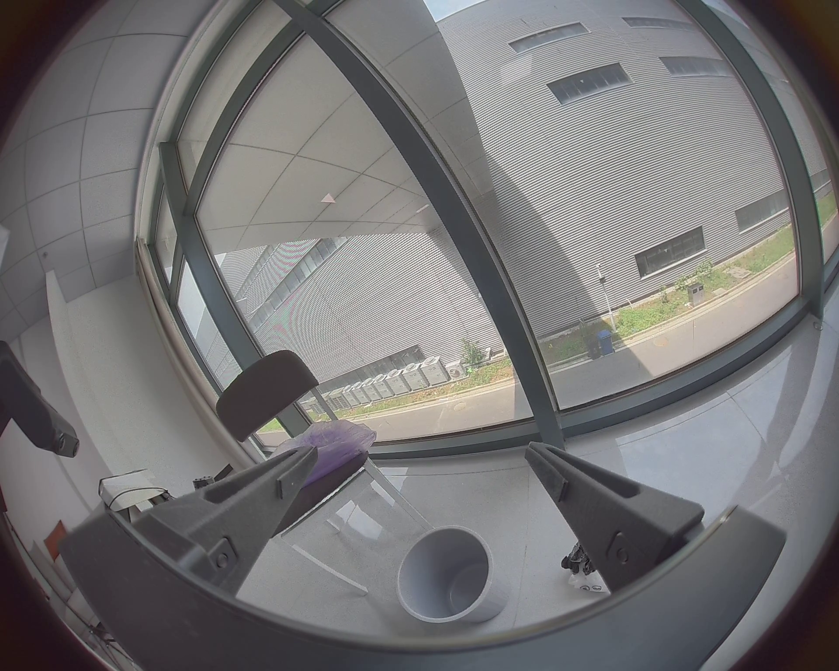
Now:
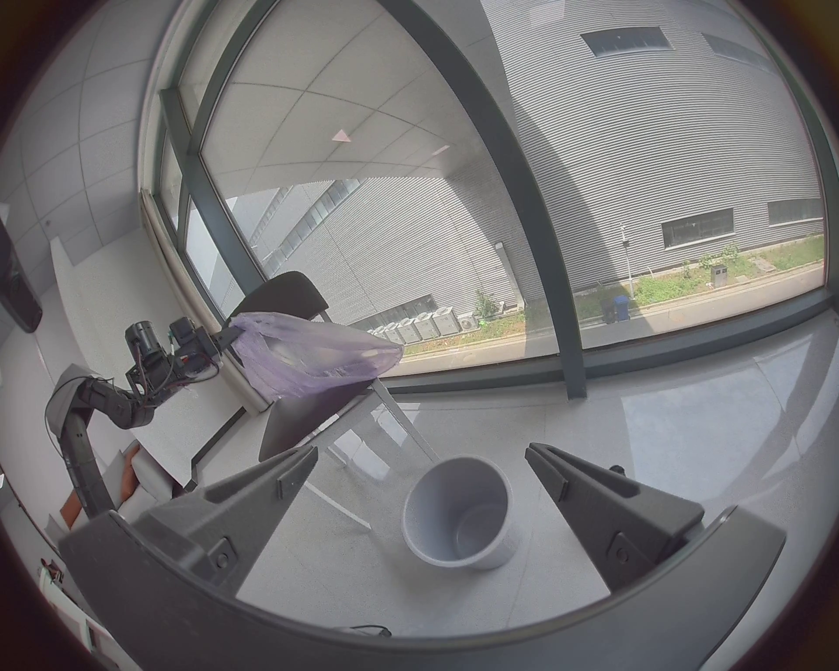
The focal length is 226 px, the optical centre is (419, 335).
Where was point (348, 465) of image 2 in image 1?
[342, 531]
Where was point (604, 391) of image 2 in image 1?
[583, 449]
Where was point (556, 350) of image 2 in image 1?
[531, 414]
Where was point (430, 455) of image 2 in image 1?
[421, 523]
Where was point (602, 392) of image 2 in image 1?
[581, 450]
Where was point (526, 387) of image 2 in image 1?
[510, 450]
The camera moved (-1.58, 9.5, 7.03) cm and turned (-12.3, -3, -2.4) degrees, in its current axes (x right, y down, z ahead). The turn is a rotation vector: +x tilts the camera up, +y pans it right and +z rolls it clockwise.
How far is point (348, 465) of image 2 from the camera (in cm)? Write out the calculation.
In image 1: (342, 531)
Lens distortion: too large to triangulate
Depth by eye ≈ 90.7 cm
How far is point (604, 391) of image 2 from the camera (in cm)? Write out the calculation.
In image 1: (583, 449)
Lens distortion: too large to triangulate
Depth by eye ≈ 59.4 cm
